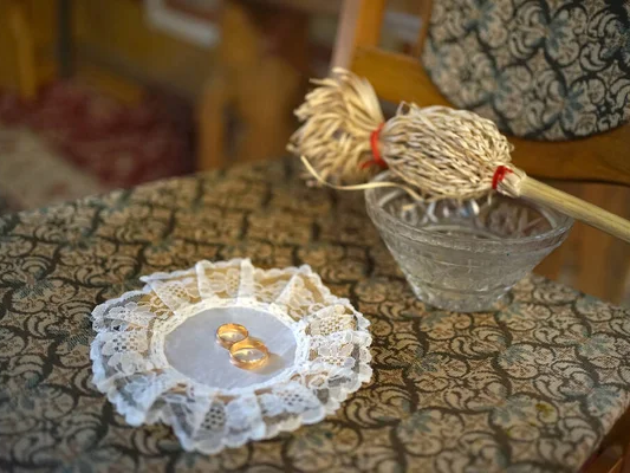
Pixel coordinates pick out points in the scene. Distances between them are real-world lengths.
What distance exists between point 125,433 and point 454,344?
300 millimetres

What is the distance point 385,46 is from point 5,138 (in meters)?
1.28

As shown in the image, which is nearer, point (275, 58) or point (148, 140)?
point (275, 58)

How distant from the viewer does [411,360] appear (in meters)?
0.64

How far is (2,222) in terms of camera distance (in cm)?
79

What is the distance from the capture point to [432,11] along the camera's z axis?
2.77ft

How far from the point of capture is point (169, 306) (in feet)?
2.22

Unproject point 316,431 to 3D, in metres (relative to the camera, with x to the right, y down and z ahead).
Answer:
(0.00, 0.15, 0.55)

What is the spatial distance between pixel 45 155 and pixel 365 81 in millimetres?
1584

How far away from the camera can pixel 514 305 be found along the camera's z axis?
73 centimetres

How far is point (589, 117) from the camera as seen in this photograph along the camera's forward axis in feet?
2.45

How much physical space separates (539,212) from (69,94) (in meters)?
2.23

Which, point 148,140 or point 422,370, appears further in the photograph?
point 148,140

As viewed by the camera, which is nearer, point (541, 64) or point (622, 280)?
point (541, 64)

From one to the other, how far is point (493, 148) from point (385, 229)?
0.13 metres

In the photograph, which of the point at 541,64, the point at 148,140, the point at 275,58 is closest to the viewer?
the point at 541,64

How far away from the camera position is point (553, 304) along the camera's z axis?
739mm

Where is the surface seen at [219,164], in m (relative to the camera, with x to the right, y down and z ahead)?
(-0.23, -0.17, 1.76)

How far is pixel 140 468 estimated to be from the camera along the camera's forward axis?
51 cm

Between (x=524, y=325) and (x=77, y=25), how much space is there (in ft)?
8.94

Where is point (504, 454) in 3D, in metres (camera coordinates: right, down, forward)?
(0.14, 0.16, 0.54)

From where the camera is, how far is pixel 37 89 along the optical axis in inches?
104

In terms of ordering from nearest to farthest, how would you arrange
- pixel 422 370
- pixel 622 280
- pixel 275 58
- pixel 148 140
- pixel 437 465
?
1. pixel 437 465
2. pixel 422 370
3. pixel 622 280
4. pixel 275 58
5. pixel 148 140
